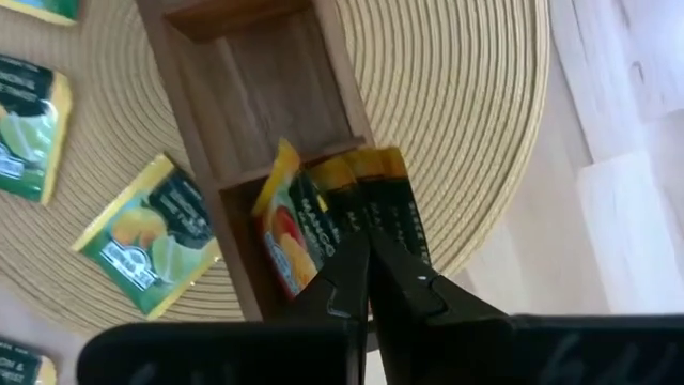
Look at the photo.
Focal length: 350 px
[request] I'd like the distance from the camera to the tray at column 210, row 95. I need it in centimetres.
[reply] 18 cm
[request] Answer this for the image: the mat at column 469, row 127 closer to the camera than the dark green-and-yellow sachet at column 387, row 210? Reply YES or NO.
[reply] NO
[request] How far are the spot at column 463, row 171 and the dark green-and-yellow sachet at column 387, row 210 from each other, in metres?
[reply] 0.09 m
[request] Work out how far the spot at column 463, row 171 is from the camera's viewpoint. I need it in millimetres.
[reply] 196 mm
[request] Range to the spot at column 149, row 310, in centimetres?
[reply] 20 cm
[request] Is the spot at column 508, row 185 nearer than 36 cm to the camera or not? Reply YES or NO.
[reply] YES
